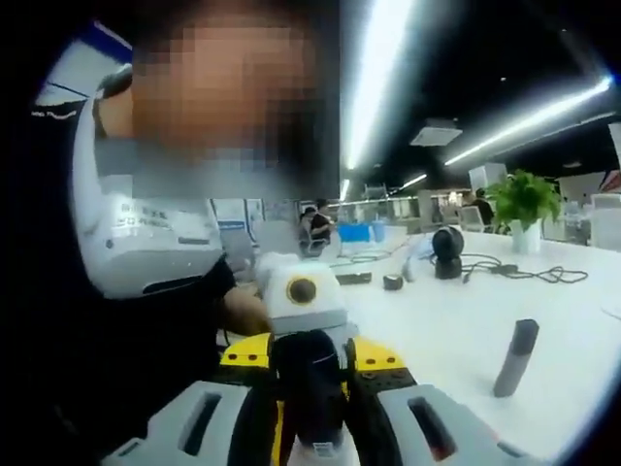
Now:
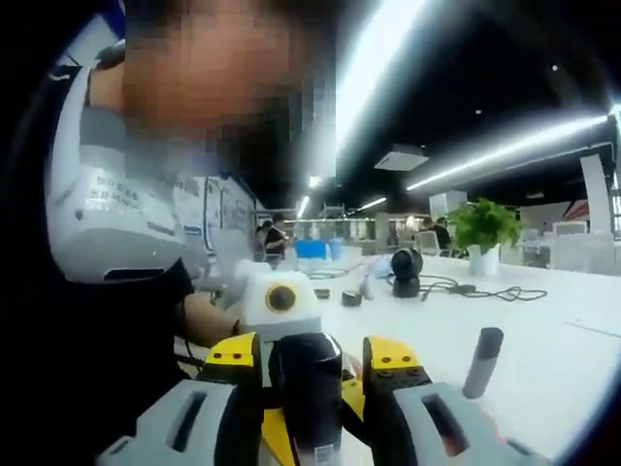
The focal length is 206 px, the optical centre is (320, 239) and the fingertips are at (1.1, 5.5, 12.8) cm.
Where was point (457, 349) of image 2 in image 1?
[494, 337]
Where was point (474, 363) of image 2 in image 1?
[508, 358]
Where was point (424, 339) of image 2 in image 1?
[463, 326]
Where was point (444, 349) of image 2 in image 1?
[481, 338]
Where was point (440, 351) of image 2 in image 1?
[477, 340]
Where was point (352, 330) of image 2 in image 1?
[392, 316]
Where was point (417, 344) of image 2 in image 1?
[454, 331]
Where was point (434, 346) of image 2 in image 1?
[472, 333]
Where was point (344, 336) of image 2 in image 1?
[382, 322]
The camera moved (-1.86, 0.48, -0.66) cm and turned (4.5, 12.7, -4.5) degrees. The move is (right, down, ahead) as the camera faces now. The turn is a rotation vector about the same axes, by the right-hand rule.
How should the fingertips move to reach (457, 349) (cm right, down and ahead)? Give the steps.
Match in image 1: (494, 337)
Lens distortion: too large to triangulate
Depth: about 22.8 cm
Right of the camera: about 21.0 cm
Down from the camera: about 16.7 cm
From the fingertips = (right, down, depth) - fingertips = (21.0, 16.7, 22.8) - (1.1, 5.5, 12.8) = (19.9, 11.2, 10.0) cm
Between the fingers? no
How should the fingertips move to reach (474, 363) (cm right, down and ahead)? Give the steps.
Match in image 1: (508, 358)
Lens distortion: too large to triangulate
Depth: about 13.5 cm
Right of the camera: about 15.8 cm
Down from the camera: about 12.7 cm
From the fingertips = (right, down, depth) - fingertips = (15.8, 12.7, 13.5) - (1.1, 5.5, 12.8) = (14.7, 7.2, 0.7) cm
Between the fingers? no
